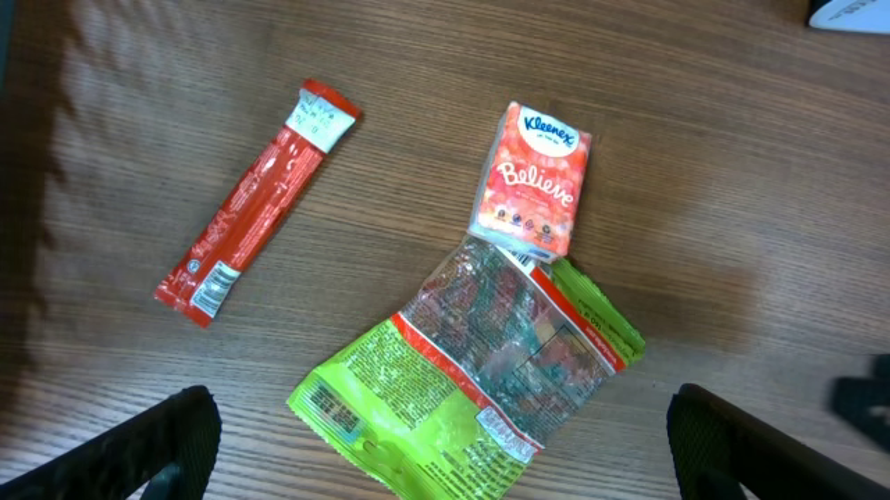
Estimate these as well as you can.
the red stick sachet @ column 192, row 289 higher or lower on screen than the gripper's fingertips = higher
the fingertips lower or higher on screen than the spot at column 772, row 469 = higher
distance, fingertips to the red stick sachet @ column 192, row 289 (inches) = 8.3
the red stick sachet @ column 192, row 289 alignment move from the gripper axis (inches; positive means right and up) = -5.6, -2.3
